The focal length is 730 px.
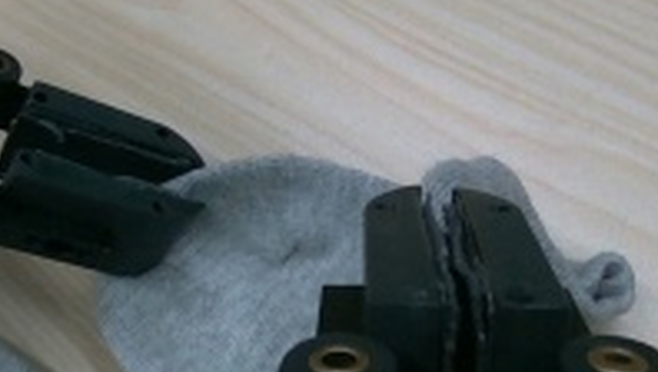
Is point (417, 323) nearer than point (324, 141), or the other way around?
point (417, 323)

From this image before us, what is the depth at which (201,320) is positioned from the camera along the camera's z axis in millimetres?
166

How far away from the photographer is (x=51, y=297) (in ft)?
0.609

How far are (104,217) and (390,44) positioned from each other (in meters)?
0.103

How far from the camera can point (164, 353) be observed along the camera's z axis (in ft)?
0.536

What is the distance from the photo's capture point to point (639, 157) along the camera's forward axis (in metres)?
0.181

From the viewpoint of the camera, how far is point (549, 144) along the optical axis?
18.7 centimetres

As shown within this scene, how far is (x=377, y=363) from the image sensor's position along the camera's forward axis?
2.71 inches

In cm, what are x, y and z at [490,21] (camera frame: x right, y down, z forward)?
(4.9, -4.9, 21.5)

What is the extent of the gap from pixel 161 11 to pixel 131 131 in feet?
0.283

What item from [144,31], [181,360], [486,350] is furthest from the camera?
[144,31]

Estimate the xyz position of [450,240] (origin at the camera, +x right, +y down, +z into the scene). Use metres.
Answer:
(0.016, 0.007, 0.096)

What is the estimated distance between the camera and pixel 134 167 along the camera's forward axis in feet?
0.545

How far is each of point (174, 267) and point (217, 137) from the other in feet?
0.161

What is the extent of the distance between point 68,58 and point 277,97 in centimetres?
7.2

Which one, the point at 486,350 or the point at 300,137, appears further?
the point at 300,137

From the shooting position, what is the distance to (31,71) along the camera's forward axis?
0.761ft

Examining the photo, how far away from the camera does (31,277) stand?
189mm

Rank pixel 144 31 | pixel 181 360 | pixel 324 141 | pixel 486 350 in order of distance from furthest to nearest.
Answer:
pixel 144 31, pixel 324 141, pixel 181 360, pixel 486 350

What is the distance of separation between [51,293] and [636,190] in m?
0.149

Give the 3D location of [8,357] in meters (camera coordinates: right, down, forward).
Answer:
(-0.076, 0.041, 0.175)

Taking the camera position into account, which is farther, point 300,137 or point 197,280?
point 300,137

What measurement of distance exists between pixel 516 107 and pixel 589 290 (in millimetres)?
59
